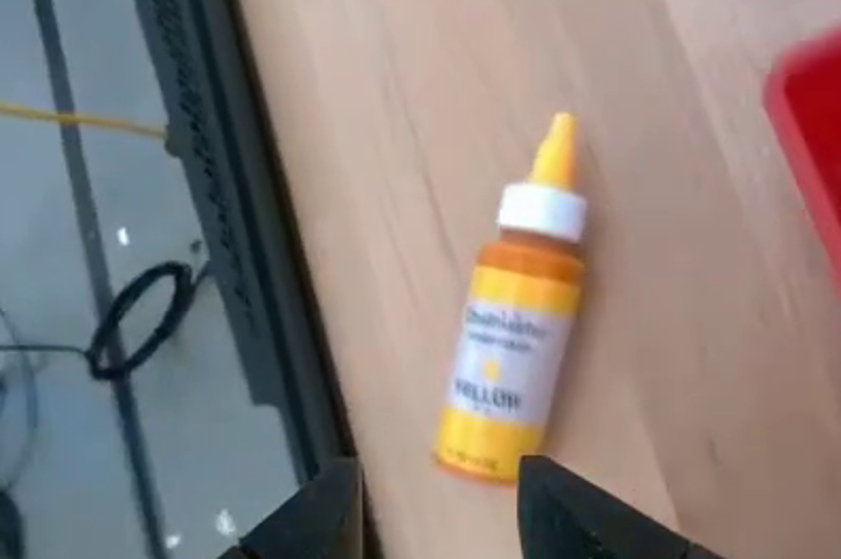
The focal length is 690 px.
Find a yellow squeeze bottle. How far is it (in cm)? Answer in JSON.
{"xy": [509, 335], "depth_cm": 20.4}
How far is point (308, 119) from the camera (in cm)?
28.4
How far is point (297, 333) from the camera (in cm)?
27.2
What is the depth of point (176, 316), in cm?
150.0
